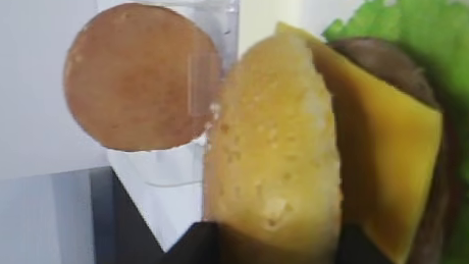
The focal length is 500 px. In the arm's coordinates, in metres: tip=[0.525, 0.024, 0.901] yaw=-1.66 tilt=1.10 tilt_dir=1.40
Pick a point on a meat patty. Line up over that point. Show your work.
Meat patty: pixel (391, 70)
Spot straight below the gripper: (280, 248)
Offset right in the picture ≈ -0.010 m (measured parallel to the ground, though from here the point appears right of the landing spot)
Offset up in the picture ≈ 0.040 m
Picture right, in the arm's axes = (cos(yaw), sin(yaw)) = (cos(-1.66), sin(-1.66)) = (-0.089, -0.996)
Picture up, in the arm's axes = (-sin(yaw), cos(yaw)) = (0.996, -0.089)
Move = offset right × picture right + offset up × picture up = -0.010 × (-0.089, -0.996) + 0.040 × (0.996, -0.089) = (0.041, 0.006) m
Goal = tip + move = (0.525, 0.024) + (0.041, 0.006) = (0.566, 0.030) m
Distance to move = √(0.041² + 0.006²) = 0.041 m
Already lined up (within 0.02 m)? 0.041 ≥ 0.02, so no
